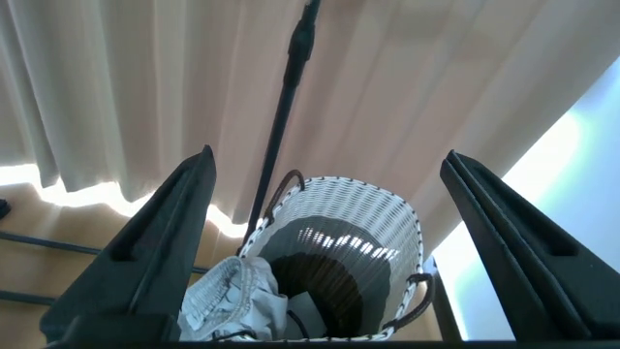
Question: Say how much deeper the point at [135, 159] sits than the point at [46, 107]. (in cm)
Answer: 13.8 cm

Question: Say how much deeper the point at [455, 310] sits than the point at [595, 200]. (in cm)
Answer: 30.3 cm

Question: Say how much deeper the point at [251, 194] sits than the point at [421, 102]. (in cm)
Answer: 18.2 cm

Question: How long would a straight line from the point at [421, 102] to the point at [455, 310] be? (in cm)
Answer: 66.8 cm

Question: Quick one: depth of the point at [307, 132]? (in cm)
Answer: 91.6 cm

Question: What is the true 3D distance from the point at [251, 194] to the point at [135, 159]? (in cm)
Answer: 36.1 cm

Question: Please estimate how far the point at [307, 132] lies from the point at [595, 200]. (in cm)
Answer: 70.5 cm

